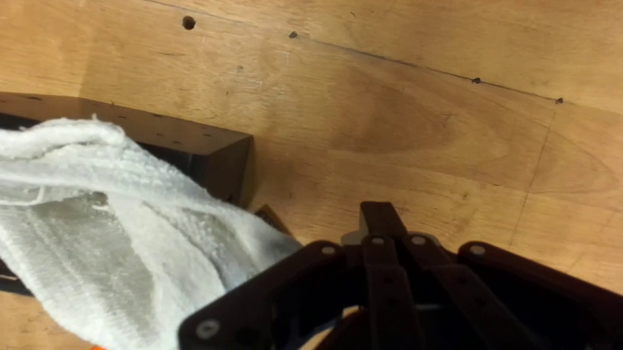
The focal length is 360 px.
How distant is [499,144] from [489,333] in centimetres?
24.2

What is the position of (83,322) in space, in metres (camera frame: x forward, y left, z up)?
(0.143, 0.091, -0.058)

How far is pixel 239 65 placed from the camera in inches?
10.61

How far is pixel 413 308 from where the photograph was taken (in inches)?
3.41

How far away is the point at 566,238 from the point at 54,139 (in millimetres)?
354

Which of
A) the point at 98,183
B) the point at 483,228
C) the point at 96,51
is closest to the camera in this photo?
the point at 98,183

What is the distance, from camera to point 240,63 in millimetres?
269

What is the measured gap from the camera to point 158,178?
0.13 metres

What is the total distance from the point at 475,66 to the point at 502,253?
19.8cm

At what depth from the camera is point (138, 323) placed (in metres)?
0.14

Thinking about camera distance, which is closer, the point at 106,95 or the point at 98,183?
the point at 98,183

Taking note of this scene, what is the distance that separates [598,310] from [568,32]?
0.26 m

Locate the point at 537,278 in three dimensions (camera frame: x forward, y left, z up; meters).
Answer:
(0.105, -0.066, -0.030)

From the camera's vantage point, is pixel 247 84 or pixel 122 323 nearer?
pixel 122 323

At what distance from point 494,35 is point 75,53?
1.028 feet

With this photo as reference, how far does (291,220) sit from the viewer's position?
0.956 ft

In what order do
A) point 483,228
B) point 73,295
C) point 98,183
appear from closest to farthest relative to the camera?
point 98,183, point 73,295, point 483,228

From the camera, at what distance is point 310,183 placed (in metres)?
0.29

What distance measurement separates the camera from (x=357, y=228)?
29.4cm

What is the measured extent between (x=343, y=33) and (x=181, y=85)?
0.13 m

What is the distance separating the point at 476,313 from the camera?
84 mm

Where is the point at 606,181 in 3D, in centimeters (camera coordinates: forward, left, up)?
(29.1, -23.8, -0.4)

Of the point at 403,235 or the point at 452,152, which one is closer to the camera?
the point at 403,235
